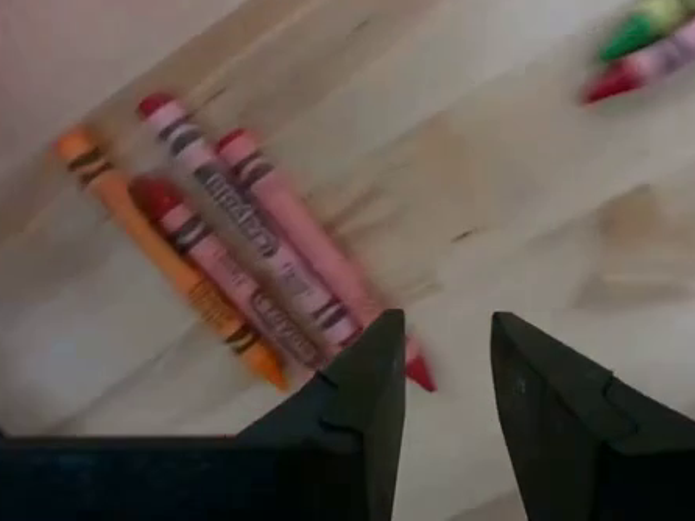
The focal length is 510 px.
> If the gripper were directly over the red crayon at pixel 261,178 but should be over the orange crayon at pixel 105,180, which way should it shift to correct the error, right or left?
left
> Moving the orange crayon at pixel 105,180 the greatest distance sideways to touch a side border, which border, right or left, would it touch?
right
